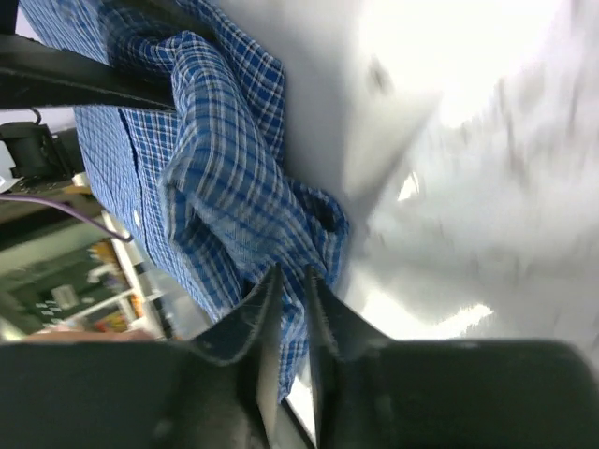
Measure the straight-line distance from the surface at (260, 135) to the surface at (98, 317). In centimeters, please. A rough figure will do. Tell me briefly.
A string stretched from the surface at (260, 135) to the surface at (98, 317) would measure 431 cm.
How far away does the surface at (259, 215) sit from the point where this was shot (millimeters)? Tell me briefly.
From the lens, the surface at (259, 215) is about 131 mm away.
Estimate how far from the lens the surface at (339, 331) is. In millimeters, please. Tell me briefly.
In this image, the depth of the surface at (339, 331) is roughly 86 mm.
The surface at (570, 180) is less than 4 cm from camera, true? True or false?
False
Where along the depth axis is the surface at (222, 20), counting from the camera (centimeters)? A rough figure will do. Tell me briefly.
In camera coordinates, the surface at (222, 20) has a depth of 14 cm.
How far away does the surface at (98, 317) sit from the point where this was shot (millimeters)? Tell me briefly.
The distance between the lens and the surface at (98, 317) is 3790 mm.
